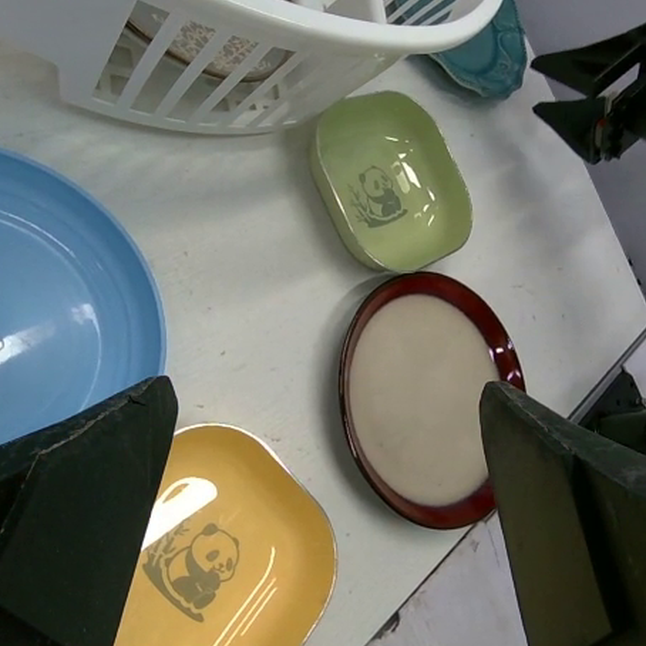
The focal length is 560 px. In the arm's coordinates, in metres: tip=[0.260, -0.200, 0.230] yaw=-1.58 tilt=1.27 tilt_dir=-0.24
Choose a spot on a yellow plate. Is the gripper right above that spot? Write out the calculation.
Yellow plate: pixel (236, 565)
Going straight down, the gripper lands at: (116, 452)
Offset right in the image ≈ 0.079 m
Offset up in the image ≈ -0.062 m
Image right, in the arm's axes = (cos(yaw), sin(yaw)) = (cos(-1.58), sin(-1.58)) = (-0.009, -1.000)
Image up, in the arm's axes = (-sin(yaw), cos(yaw)) = (1.000, -0.009)
Move = offset right × image right + offset up × image up = 0.079 × (-0.009, -1.000) + (-0.062) × (1.000, -0.009) = (-0.063, -0.078) m
New position = tip + move = (0.260, -0.200) + (-0.063, -0.078) = (0.197, -0.278) m
Distance to move = √((-0.063)² + (-0.078)²) = 0.100 m
Lined up (within 0.02 m)? 0.100 ≥ 0.02, so no
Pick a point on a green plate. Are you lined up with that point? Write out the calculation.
Green plate: pixel (392, 185)
Going straight down, the gripper lands at: (116, 452)
Offset right in the image ≈ 0.196 m
Offset up in the image ≈ 0.238 m
Image right, in the arm's axes = (cos(yaw), sin(yaw)) = (cos(-1.58), sin(-1.58)) = (-0.009, -1.000)
Image up, in the arm's axes = (-sin(yaw), cos(yaw)) = (1.000, -0.009)
Move = offset right × image right + offset up × image up = 0.196 × (-0.009, -1.000) + 0.238 × (1.000, -0.009) = (0.236, -0.198) m
New position = tip + move = (0.260, -0.200) + (0.236, -0.198) = (0.496, -0.398) m
Distance to move = √(0.236² + (-0.198)²) = 0.308 m
Lined up (within 0.02 m)? 0.308 ≥ 0.02, so no
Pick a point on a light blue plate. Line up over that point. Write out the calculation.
Light blue plate: pixel (32, 310)
Going straight down, the gripper lands at: (116, 452)
Offset right in the image ≈ -0.055 m
Offset up in the image ≈ 0.071 m
Image right, in the arm's axes = (cos(yaw), sin(yaw)) = (cos(-1.58), sin(-1.58)) = (-0.009, -1.000)
Image up, in the arm's axes = (-sin(yaw), cos(yaw)) = (1.000, -0.009)
Move = offset right × image right + offset up × image up = -0.055 × (-0.009, -1.000) + 0.071 × (1.000, -0.009) = (0.071, 0.054) m
New position = tip + move = (0.260, -0.200) + (0.071, 0.054) = (0.331, -0.146) m
Distance to move = √(0.071² + 0.054²) = 0.089 m
Already lined up (within 0.02 m)? 0.089 ≥ 0.02, so no
